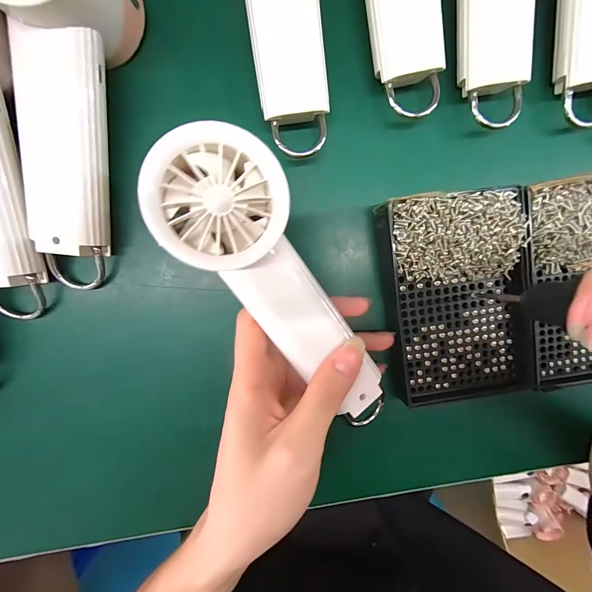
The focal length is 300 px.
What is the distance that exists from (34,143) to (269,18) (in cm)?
14.5

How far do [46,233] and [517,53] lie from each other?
0.974 feet

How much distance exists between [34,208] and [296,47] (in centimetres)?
17.4

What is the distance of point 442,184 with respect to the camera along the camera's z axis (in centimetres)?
21.7

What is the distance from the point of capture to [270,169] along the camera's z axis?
0.448ft

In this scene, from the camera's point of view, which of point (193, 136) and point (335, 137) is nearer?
point (193, 136)

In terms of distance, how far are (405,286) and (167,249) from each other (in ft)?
0.480

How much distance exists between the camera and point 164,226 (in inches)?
5.02

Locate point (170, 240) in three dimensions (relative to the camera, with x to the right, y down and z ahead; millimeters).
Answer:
(-54, -24, 128)

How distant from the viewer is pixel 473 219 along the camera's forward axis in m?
0.181

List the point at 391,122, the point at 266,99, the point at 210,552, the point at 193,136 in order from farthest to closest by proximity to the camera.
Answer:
the point at 391,122, the point at 266,99, the point at 210,552, the point at 193,136

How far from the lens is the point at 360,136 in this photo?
0.677 ft

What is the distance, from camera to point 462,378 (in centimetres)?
20.7

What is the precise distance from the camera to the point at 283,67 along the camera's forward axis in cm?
17.3

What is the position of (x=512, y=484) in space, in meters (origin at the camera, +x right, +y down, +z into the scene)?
(0.596, 0.518, 0.818)

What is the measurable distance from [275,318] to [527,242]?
166mm

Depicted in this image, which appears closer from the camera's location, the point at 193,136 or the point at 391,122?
the point at 193,136

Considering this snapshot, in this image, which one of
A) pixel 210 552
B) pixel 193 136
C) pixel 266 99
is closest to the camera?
pixel 193 136

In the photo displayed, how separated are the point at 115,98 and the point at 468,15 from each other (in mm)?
214

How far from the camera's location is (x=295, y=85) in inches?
6.89

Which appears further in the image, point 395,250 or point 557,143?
point 557,143

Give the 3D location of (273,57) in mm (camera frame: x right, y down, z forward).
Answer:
(-13, -139, 172)

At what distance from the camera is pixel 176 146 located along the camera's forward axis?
125 millimetres
